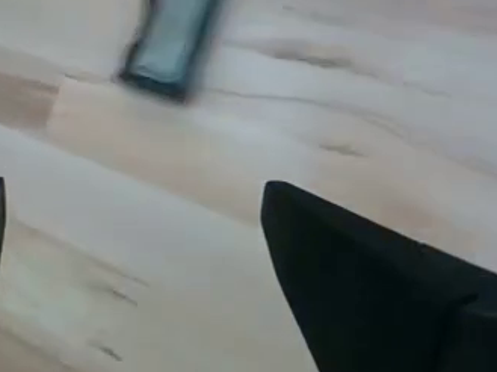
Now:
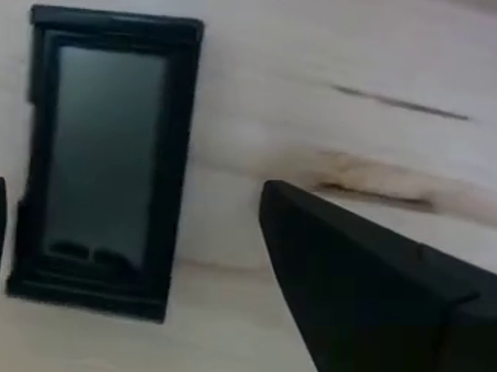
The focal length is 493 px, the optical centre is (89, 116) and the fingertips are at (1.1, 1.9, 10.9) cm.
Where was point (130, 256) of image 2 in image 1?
[169, 72]
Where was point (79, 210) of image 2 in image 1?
[157, 50]
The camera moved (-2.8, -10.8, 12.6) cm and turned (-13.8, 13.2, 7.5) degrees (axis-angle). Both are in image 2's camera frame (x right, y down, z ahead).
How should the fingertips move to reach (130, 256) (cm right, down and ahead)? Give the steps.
Same point in image 1: (169, 72)
Lens distortion: small
Corrected for the turn = (169, 72) rotated by (13.8, -13.2, -7.5) degrees = (41, -55)
Shift in y = -55 - 256 = -311 px
Pixels from centre = -55 - 116 = -171 px
Depth = (focal length * move down - pixels from centre * move ahead) / shift = (493 * (-10.8) - (-171) * 12.6) / (-311) = (-5324.4 - (-2154.6)) / (-311) = -3169.8 / (-311) = 10.2 cm
Right of the camera = (x - centre x) * depth / focal length = (130 - 89) * 10.2 / 493 = 0.8 cm
Down from the camera = (y - centre y) * depth / focal length = (256 - 116) * 10.2 / 493 = 2.9 cm
From the fingertips = (right, down, depth) - fingertips = (0.8, 2.9, 10.2) - (1.1, 1.9, 10.9) = (-0.3, 1.0, -0.7) cm
Would the fingertips close on that exact spot? yes
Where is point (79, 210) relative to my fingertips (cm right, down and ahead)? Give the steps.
Same point in image 1: (157, 50)
Lens distortion: small
Corrected for the turn = (157, 50) rotated by (13.8, -13.2, -7.5) degrees = (25, -79)
Shift in y = -79 - 210 = -289 px
Pixels from centre = -79 - 116 = -195 px
Depth = (focal length * move down - pixels from centre * move ahead) / shift = (493 * (-10.8) - (-195) * 12.6) / (-289) = (-5324.4 - (-2457)) / (-289) = -2867.4 / (-289) = 9.9 cm
Right of the camera = (x - centre x) * depth / focal length = (79 - 89) * 9.9 / 493 = -0.2 cm
Down from the camera = (y - centre y) * depth / focal length = (210 - 116) * 9.9 / 493 = 1.9 cm
From the fingertips = (right, down, depth) - fingertips = (-0.2, 1.9, 9.9) - (1.1, 1.9, 10.9) = (-1.3, 0.0, -1.0) cm
Would the fingertips close on that exact spot? yes
